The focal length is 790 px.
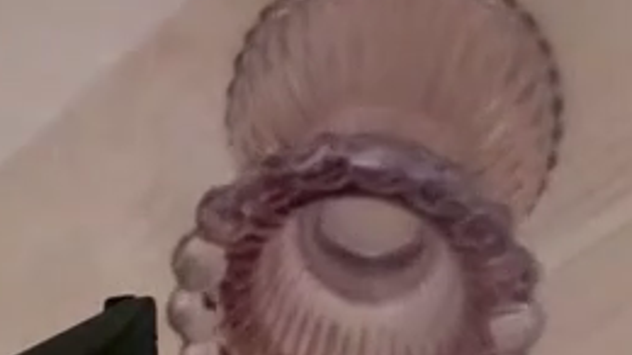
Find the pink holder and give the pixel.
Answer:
(368, 220)

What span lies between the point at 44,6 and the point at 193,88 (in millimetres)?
34

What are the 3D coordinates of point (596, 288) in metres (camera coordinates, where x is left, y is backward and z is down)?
(-0.064, -0.173, 0.025)

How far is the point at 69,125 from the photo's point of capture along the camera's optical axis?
176 millimetres

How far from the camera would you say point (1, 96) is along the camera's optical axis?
0.18 metres

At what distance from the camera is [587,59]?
15.6 cm

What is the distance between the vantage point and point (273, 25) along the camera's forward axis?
0.526 feet

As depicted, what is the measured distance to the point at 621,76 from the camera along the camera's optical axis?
6.16 inches

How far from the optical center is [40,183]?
0.18 metres

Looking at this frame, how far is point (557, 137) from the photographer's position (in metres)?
0.16

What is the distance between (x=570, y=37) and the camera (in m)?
0.15

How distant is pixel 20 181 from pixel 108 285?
1.21 inches

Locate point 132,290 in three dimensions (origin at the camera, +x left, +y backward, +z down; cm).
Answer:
(4.3, -18.8, 2.7)
